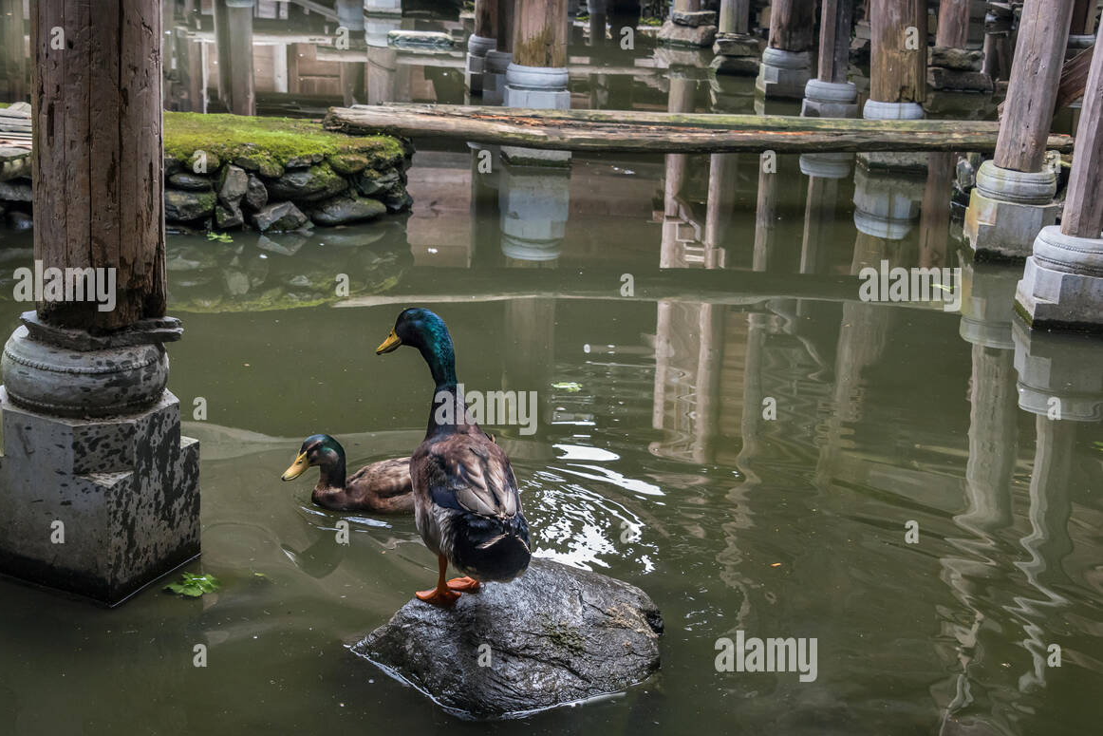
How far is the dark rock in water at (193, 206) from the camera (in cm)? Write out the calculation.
Endpoints: (164, 205), (214, 207)
Actual span ~ 36.3 cm
Apparent span = sqrt((214 - 164)**2 + (207 - 205)**2) = 50 px
Focal length ~ 1300 px
Depth = focal length * actual span / apparent span = 1300 * 36.3 / 50 = 943.8 cm
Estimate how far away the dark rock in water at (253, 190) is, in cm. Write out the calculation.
Endpoints: (254, 175), (254, 211)
Actual span ~ 27.2 cm
Apparent span = 211 - 175 = 36 px
Depth = focal length * actual span / apparent span = 1300 * 27.2 / 36 = 982.2 cm
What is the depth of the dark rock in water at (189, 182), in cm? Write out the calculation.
Endpoints: (166, 178), (212, 186)
Actual span ~ 33.8 cm
Apparent span = sqrt((212 - 166)**2 + (186 - 178)**2) = 47 px
Depth = focal length * actual span / apparent span = 1300 * 33.8 / 47 = 934.9 cm
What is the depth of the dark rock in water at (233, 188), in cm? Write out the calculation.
Endpoints: (232, 164), (232, 207)
Actual span ~ 31.6 cm
Apparent span = 207 - 164 = 43 px
Depth = focal length * actual span / apparent span = 1300 * 31.6 / 43 = 955.3 cm
